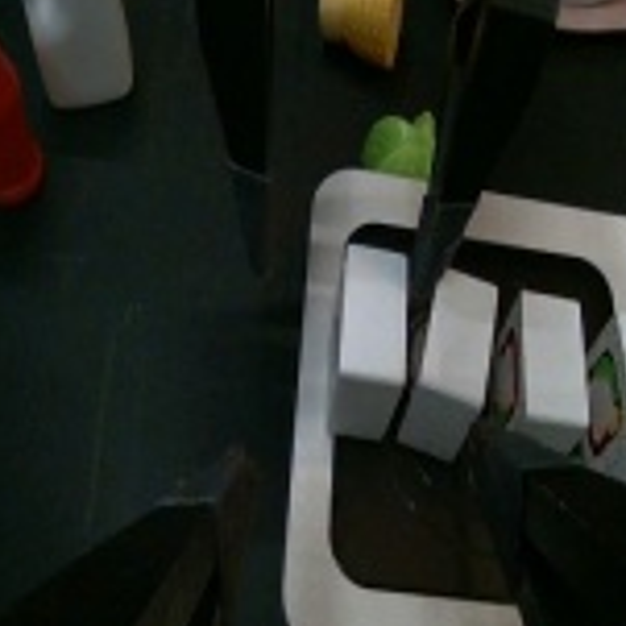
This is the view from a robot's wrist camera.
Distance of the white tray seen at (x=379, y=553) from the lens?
21.5 cm

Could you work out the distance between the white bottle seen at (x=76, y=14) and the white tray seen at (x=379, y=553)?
20.8 cm

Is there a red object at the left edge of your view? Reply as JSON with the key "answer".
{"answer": "yes"}

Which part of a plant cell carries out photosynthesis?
The chloroplast

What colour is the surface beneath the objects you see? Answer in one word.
Black

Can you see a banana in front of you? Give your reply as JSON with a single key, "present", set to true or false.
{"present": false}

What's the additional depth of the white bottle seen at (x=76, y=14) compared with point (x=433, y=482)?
5.2 cm

